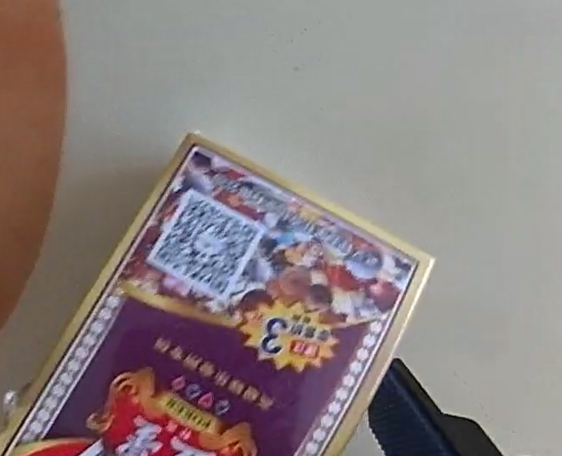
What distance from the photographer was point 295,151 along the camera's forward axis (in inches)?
4.91

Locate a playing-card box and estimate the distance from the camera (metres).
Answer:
[203, 412], 0.091 metres

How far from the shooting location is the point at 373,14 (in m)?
0.12

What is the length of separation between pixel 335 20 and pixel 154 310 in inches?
3.13

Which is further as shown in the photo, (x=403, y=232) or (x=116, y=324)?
(x=403, y=232)

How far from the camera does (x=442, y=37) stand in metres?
0.12

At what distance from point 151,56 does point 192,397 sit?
8.3cm

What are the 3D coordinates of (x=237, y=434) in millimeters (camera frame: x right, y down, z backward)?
(-7, 38, -91)

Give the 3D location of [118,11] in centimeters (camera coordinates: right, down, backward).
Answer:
(-4.0, -5.7, -12.4)

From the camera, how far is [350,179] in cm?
12.4

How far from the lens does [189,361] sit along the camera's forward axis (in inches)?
3.69

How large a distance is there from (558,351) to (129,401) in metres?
0.11

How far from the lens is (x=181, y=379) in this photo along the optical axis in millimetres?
92

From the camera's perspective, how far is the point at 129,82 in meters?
0.13

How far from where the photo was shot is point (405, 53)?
0.12 meters

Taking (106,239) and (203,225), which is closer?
(203,225)

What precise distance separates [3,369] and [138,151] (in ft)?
0.26
